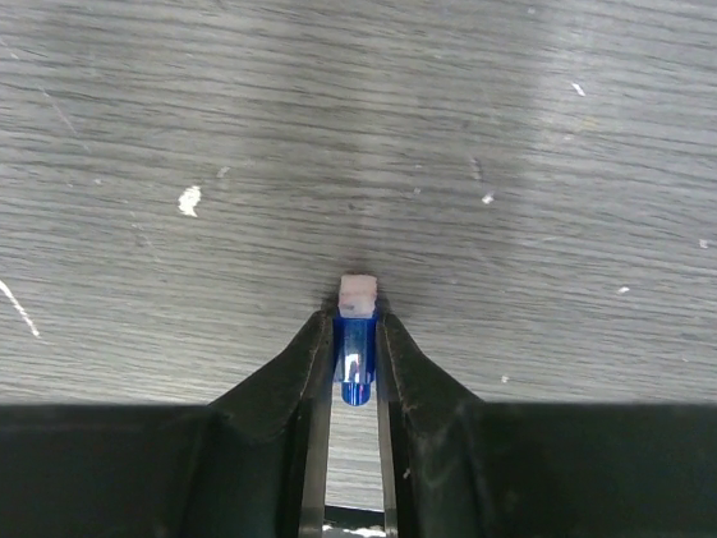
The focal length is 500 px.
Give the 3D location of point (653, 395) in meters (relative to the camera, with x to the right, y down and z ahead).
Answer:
(0.095, 0.040, 0.159)

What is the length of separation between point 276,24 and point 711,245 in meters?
0.127

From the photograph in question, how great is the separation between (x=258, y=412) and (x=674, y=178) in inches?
4.61

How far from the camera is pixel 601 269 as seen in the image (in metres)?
0.139

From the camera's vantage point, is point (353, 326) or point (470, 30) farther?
point (353, 326)

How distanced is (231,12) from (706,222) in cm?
13.1

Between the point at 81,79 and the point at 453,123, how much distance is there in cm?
9.2

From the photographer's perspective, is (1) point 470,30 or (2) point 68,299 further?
(2) point 68,299

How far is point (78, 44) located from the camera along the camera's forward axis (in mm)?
118

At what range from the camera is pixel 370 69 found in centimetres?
11.8

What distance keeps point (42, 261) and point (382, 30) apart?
11.5cm

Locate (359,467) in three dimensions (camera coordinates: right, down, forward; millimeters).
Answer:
(1, 71, 179)

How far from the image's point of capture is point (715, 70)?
0.114m

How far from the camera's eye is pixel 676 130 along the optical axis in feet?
0.397

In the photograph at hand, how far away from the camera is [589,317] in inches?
5.77

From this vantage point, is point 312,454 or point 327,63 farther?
point 327,63

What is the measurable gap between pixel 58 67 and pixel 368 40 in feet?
0.248

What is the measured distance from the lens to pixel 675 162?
0.409ft

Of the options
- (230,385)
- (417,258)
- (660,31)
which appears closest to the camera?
(660,31)

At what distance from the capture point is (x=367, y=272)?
0.143 metres

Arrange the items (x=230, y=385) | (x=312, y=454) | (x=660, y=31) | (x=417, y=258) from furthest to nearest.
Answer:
(x=230, y=385)
(x=417, y=258)
(x=660, y=31)
(x=312, y=454)

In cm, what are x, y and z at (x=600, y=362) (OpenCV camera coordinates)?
(7.5, 2.9, 15.4)

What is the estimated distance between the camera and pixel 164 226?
0.457ft
